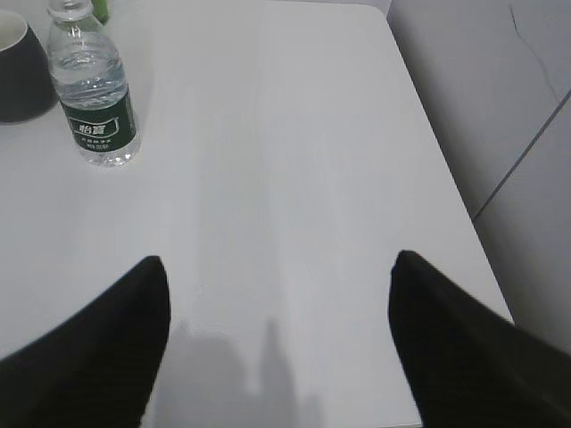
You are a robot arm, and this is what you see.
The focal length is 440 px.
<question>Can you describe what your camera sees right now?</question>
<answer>I see a mostly empty, pale tabletop with a clear plastic bottle near the top left and part of a dark, rounded object beside it. Two dark gripper fingers reach in from the bottom corners. A grey surface runs along the right side, past the table's edge.</answer>
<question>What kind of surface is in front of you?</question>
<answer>It's a smooth, pale tabletop.</answer>
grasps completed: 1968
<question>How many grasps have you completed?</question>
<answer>I have completed 1968 grasps.</answer>
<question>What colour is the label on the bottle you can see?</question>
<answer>Dark green</answer>
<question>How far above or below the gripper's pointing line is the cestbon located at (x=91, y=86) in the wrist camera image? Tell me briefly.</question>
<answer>1.0 centimetres up in the tool frame.</answer>
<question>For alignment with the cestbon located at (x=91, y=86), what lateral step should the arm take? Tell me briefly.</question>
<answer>Close to 14.6 centimetres left.</answer>
